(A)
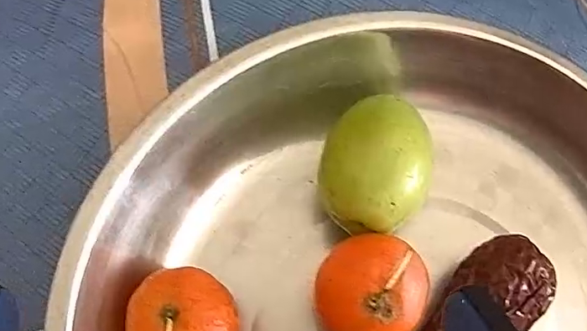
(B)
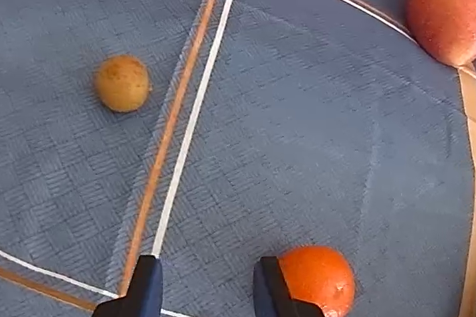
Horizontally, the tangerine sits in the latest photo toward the right.
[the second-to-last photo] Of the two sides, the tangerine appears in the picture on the left.
